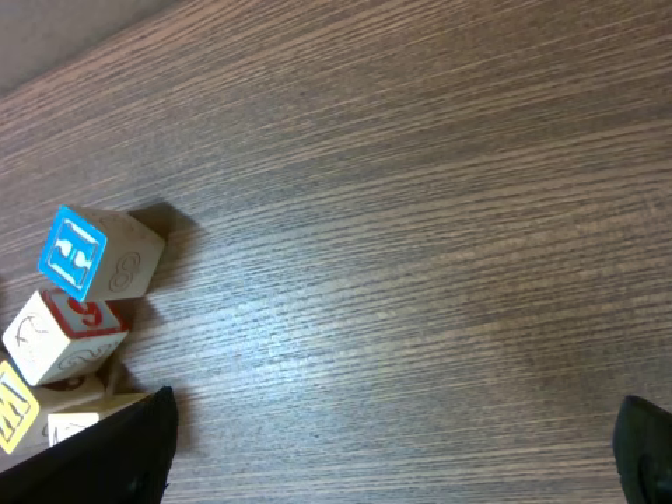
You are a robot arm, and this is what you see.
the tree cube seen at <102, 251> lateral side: left
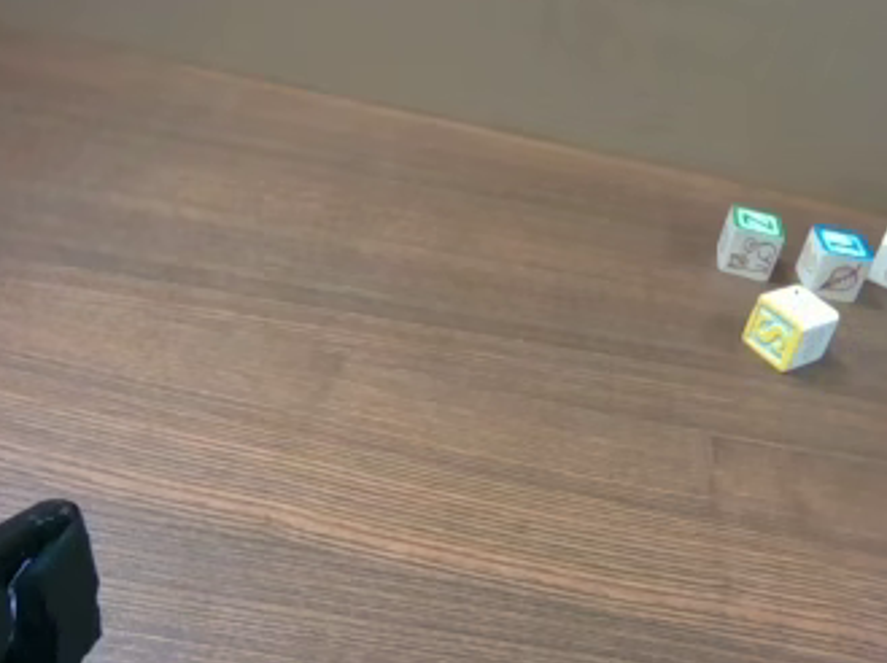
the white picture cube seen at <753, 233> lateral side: right
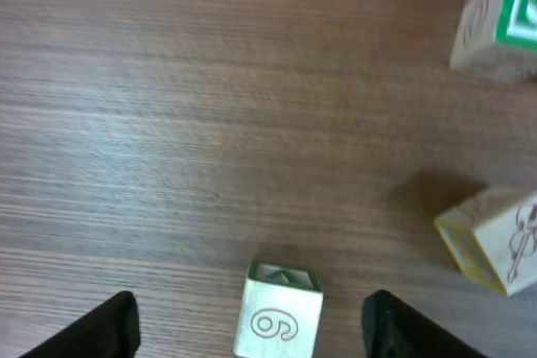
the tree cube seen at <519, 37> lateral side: right
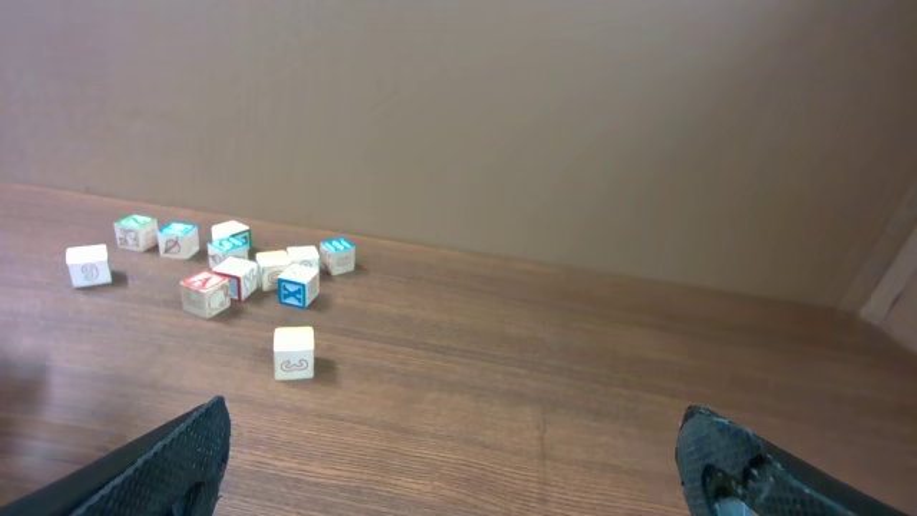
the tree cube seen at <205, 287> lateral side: left
